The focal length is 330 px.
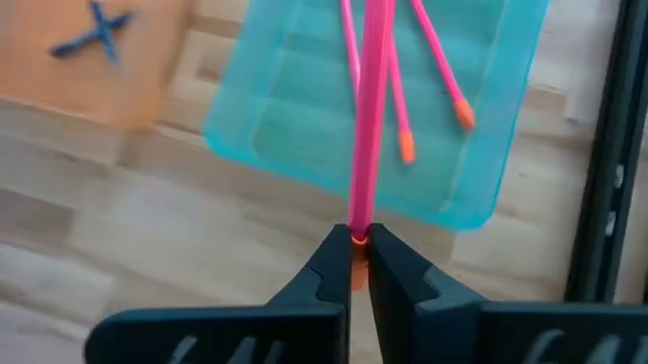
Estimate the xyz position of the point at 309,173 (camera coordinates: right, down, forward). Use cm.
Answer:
(-1.8, -0.7, 27.0)

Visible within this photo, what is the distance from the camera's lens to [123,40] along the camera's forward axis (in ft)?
0.96

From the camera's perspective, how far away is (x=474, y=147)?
0.867 feet

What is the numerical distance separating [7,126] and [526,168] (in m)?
0.45

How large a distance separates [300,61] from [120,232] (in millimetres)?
209

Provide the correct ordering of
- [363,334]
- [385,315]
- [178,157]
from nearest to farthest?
1. [385,315]
2. [363,334]
3. [178,157]

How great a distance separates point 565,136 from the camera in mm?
262

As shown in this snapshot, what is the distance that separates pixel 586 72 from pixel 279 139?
26.0 cm

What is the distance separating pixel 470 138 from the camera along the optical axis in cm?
26.5

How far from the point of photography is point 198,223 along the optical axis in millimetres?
270

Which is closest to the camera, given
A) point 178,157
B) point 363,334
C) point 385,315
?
point 385,315

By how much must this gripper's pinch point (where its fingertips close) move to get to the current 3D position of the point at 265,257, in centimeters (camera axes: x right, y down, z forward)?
(-6.3, 4.2, 15.5)

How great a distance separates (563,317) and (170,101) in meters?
0.31

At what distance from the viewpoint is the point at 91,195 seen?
0.28 metres

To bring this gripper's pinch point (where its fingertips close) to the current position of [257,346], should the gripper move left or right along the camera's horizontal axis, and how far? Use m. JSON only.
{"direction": "left", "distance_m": 0.019}

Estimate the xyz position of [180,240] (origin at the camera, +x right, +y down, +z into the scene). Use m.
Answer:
(-0.125, 0.048, 0.270)

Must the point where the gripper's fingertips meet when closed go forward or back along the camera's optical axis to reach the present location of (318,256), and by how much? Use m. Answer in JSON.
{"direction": "back", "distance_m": 0.028}

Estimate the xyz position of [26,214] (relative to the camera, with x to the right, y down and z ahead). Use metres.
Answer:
(-0.262, 0.028, 0.279)

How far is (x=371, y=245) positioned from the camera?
0.09 meters

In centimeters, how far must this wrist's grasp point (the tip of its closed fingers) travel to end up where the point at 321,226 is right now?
15.7

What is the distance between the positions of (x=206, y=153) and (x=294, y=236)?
0.10 m

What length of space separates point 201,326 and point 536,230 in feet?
0.92

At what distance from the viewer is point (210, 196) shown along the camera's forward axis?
27.2 cm

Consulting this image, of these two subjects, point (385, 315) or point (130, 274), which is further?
point (130, 274)

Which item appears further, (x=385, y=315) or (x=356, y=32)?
(x=356, y=32)

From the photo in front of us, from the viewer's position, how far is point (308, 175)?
27.0cm

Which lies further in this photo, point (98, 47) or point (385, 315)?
point (98, 47)
